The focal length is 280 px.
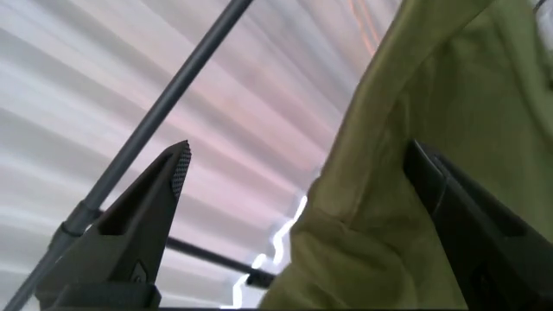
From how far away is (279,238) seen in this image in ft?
5.281

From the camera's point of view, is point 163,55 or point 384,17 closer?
point 163,55

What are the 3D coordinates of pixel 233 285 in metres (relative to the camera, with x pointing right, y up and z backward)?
(-0.254, -0.763, -1.634)

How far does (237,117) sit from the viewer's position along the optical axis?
1.236m

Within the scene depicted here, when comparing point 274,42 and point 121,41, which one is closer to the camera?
point 121,41

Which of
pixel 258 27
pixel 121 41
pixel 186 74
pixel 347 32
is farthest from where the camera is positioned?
pixel 347 32

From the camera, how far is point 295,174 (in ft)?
4.871

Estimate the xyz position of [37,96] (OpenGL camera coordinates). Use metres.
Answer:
(-0.760, 0.192, -0.866)

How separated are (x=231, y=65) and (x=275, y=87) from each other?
0.743 ft

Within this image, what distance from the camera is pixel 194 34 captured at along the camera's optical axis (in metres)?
1.002

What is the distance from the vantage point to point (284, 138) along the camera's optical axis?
138.1 centimetres

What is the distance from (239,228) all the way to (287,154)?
0.466m

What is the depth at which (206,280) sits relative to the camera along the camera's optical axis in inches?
59.87

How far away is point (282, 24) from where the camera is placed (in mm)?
1137

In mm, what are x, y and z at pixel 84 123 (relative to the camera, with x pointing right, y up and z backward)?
(-674, 115, -958)

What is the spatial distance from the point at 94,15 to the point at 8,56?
0.884 feet

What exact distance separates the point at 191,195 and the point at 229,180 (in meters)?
0.189

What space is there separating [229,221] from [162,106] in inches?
42.43

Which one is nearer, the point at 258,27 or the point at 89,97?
the point at 89,97

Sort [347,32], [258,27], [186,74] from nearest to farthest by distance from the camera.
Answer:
[186,74], [258,27], [347,32]

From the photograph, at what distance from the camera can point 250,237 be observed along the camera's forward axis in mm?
1511

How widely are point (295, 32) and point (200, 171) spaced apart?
73.4 cm

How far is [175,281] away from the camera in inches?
55.08
